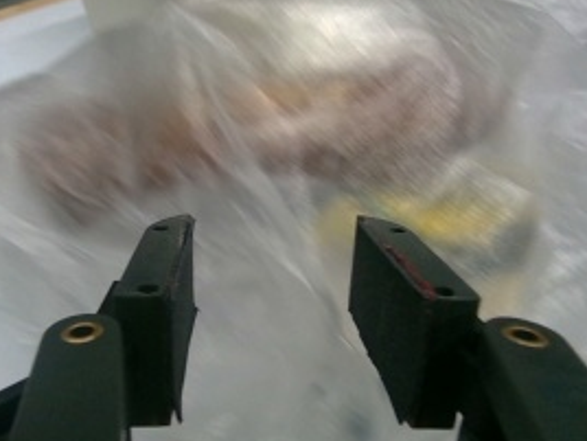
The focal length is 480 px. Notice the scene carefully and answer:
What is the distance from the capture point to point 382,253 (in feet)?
0.296

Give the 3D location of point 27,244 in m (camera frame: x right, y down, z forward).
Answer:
(-0.113, 0.010, 0.189)

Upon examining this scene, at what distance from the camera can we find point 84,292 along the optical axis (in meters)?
0.183

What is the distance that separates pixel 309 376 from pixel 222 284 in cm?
4.9

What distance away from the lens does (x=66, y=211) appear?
19.8cm

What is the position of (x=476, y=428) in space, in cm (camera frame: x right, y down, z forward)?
(2.6, 3.0, 7.2)

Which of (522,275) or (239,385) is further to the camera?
(522,275)

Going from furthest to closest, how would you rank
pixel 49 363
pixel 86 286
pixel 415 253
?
pixel 86 286 > pixel 415 253 > pixel 49 363

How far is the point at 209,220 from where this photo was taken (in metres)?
0.204

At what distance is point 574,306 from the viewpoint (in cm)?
19.7

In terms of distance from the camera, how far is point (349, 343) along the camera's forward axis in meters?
0.176

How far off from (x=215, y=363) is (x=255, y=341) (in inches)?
0.65

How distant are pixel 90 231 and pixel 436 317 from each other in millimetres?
166

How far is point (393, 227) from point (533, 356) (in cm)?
3.8

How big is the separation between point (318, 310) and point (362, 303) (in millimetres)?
84

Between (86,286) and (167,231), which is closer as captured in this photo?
(167,231)

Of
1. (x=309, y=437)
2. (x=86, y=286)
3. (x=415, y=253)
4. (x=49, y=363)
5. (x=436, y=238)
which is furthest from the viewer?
(x=436, y=238)

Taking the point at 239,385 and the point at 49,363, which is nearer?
the point at 49,363

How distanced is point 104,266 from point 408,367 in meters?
0.148

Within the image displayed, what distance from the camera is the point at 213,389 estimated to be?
161 millimetres

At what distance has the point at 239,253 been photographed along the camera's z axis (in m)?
0.197

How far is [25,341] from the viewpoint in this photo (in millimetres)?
174

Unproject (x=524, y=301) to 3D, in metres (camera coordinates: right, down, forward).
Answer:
(0.088, 0.031, 0.196)
